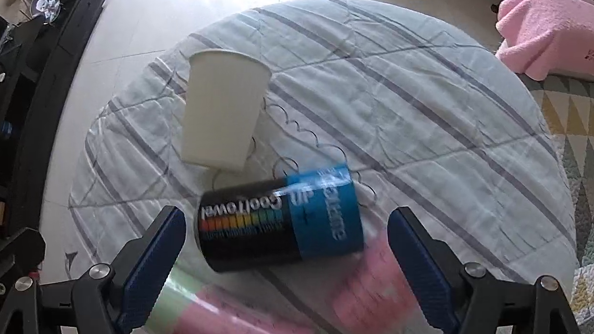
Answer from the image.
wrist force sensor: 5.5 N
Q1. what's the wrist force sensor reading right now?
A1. 5.5 N

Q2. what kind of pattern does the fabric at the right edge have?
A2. it has a geometric pattern of triangles in muted colors.

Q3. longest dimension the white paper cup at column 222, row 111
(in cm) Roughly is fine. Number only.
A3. 9

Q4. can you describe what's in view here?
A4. a gripper is reaching over a round surface covered in pale quilted fabric, with a white cup and a black and blue cylinder on it. some pink and green items show near the bottom, and there's a pink cloth at the top right. dark furniture and a pale floor are visible on the left.

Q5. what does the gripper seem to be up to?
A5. it looks like it's about to pick up an item from the covered surface.

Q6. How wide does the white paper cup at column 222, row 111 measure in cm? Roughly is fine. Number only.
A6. 6

